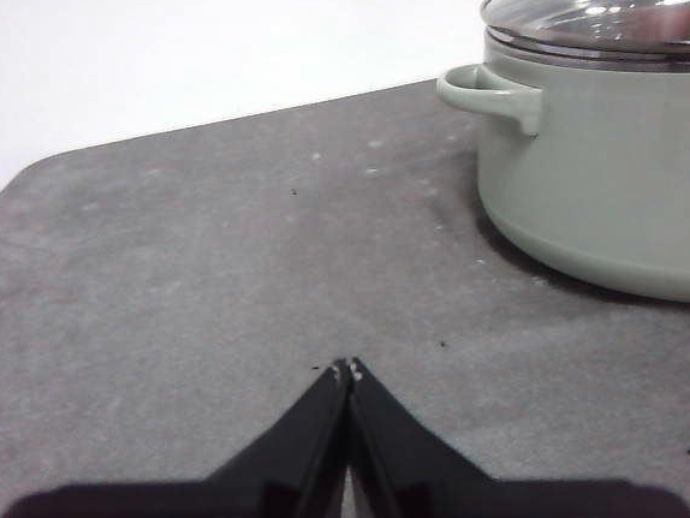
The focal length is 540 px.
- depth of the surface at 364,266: 388 millimetres
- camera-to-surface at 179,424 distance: 287 millimetres
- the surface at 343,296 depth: 362 millimetres
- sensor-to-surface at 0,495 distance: 266 millimetres
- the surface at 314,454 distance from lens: 86 millimetres
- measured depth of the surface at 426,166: 521 millimetres
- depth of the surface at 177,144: 697 millimetres
